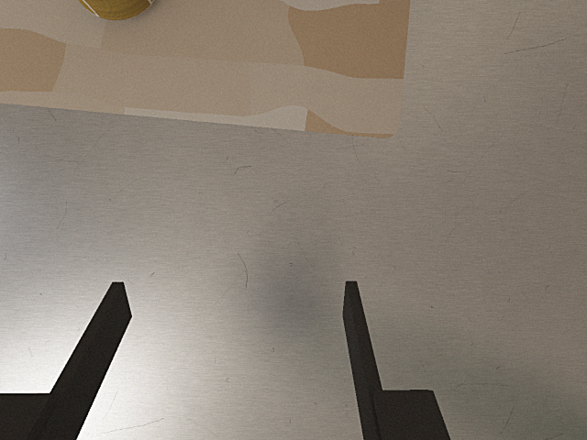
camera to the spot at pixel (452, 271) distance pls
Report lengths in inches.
11.6 inches

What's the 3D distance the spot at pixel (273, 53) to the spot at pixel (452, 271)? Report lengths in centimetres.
20.3 centimetres

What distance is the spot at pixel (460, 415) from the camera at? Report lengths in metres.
0.292 metres

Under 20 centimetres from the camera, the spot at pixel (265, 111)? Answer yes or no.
no

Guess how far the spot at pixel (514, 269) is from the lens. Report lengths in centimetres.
29.5 centimetres

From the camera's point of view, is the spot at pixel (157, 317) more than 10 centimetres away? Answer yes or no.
yes

